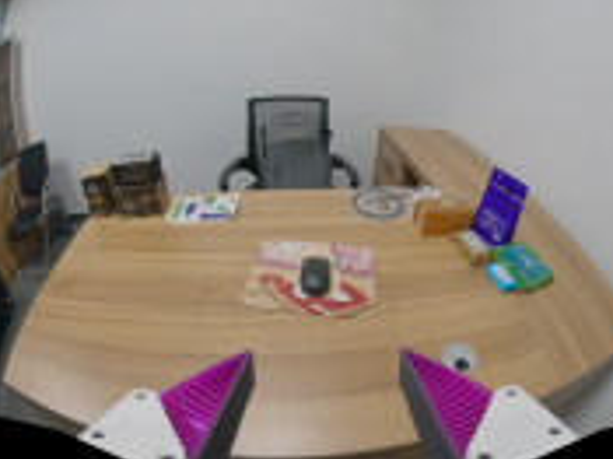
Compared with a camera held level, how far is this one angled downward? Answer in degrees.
35 deg.
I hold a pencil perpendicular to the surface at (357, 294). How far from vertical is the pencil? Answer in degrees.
1 deg.
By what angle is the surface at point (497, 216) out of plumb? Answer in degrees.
14 deg.
